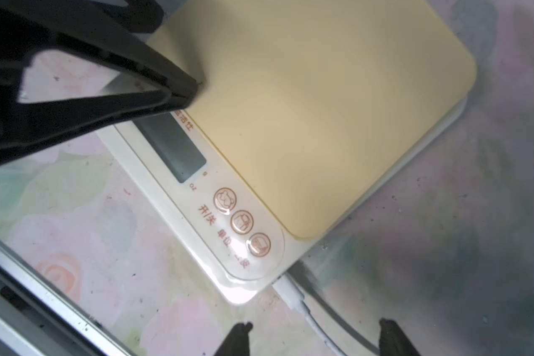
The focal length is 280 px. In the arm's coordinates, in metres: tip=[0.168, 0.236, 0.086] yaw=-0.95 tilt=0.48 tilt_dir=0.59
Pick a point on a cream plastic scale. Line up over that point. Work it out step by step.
Cream plastic scale: at (333, 70)
Where the gripper would land: (307, 262)
Gap right in the picture ≈ 0.012 m
Gap up in the picture ≈ 0.098 m
Picture right, in the arm's axes = (cos(yaw), sin(yaw)) = (cos(-0.95), sin(-0.95)) = (0.582, -0.813)
Picture up, in the arm's axes = (-sin(yaw), cos(yaw)) = (0.813, 0.582)
Move = gap right * picture right + gap up * picture up = 0.012 * (0.582, -0.813) + 0.098 * (0.813, 0.582) = (0.087, 0.047) m
Target = tip + move = (0.168, 0.236) + (0.087, 0.047) = (0.255, 0.283) m
Length of the move = sqrt(0.087^2 + 0.047^2) = 0.099 m
Lined up to begin with (within 0.02 m)? 0.099 >= 0.02, so no
